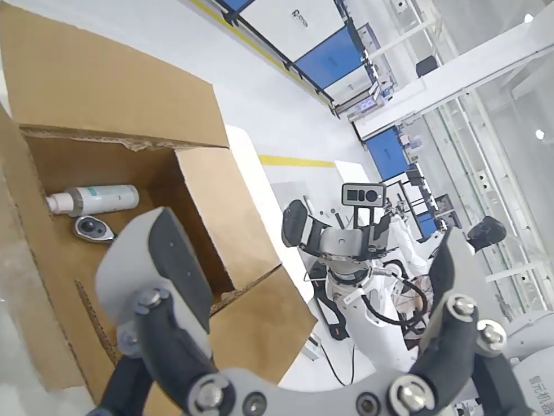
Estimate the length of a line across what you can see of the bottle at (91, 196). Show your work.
Real size ≈ 3.9 cm
Edge pixels: (90, 186), (95, 214)
Size in pixels = sqrt((95 - 90)^2 + (214 - 186)^2) = 28 px
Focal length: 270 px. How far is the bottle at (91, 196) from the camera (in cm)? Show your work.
Depth = focal length * real size / size in pixels = 270 * 3.9 / 28 = 37.6 cm
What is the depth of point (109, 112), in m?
0.294
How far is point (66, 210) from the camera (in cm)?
33.7
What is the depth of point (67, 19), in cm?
116.4
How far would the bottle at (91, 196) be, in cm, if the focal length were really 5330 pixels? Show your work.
Depth = focal length * real size / size in pixels = 5330 * 3.9 / 28 = 742.4 cm
